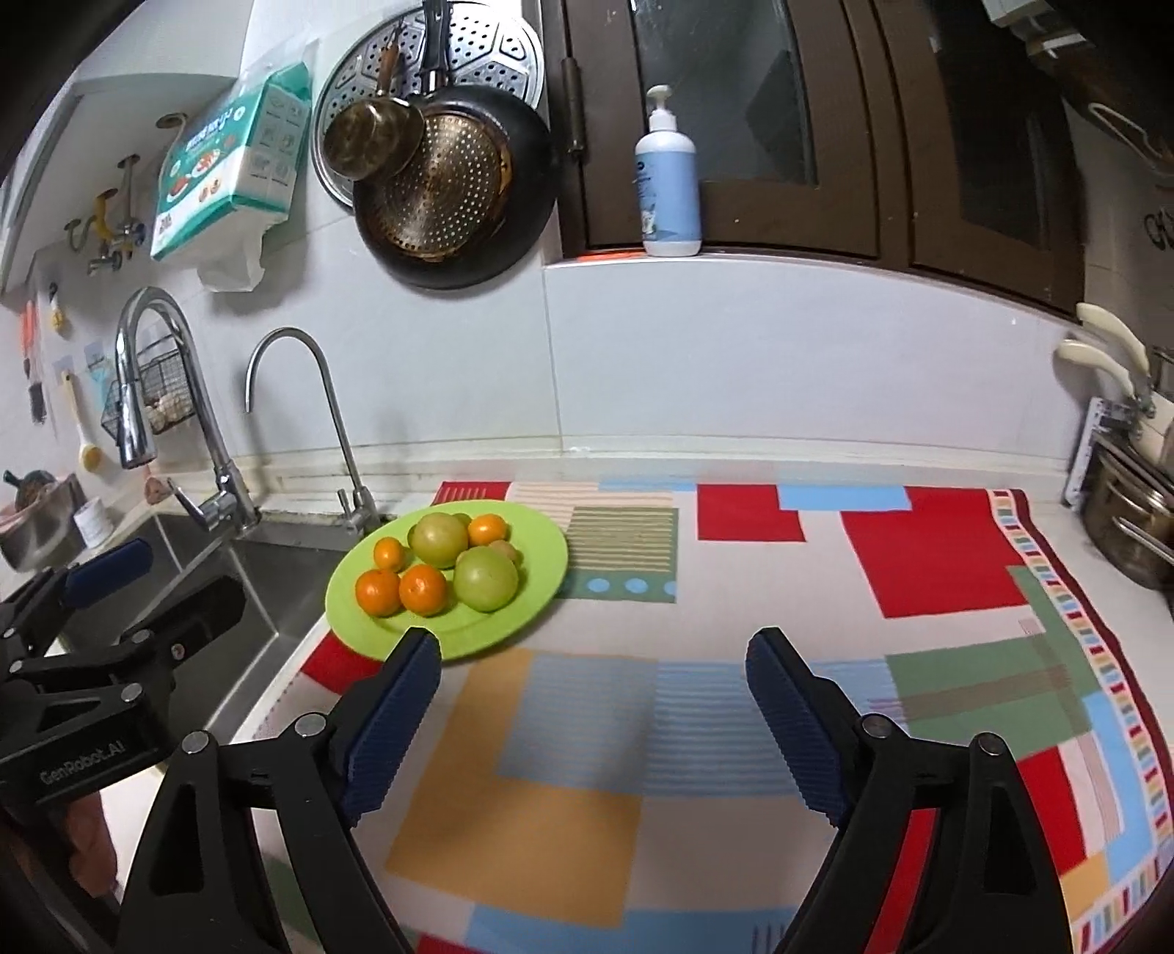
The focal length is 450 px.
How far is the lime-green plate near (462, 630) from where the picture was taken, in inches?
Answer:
12.5 inches
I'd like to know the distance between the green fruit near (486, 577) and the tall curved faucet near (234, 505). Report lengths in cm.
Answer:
48.8 centimeters
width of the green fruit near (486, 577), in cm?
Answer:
4.8 centimeters
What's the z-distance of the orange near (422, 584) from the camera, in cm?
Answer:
32.8 centimeters
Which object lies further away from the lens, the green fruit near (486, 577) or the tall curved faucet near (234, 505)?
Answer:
the tall curved faucet
